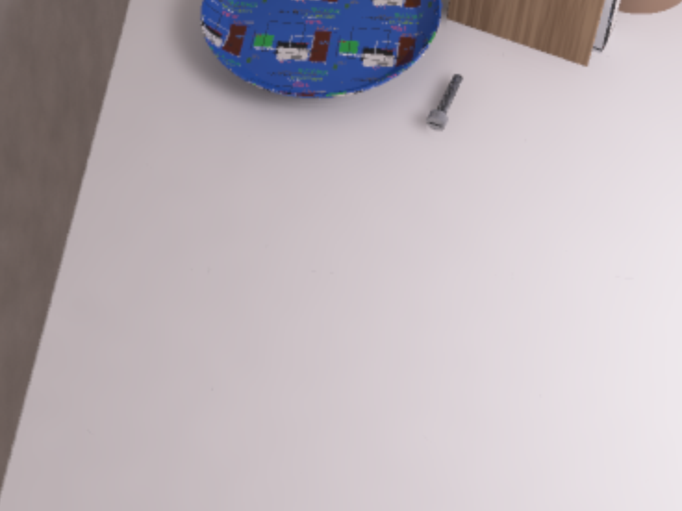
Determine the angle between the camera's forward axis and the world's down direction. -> 33°.
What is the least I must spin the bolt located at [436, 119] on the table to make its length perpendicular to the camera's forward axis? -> 66°.
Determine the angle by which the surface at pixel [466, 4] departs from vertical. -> 13°.
